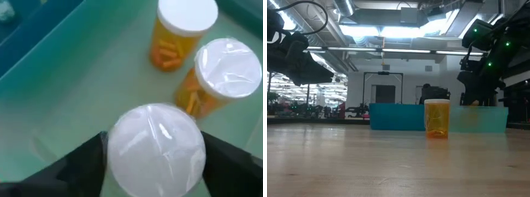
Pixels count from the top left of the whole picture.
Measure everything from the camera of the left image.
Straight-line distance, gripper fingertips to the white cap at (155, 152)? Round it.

2 centimeters

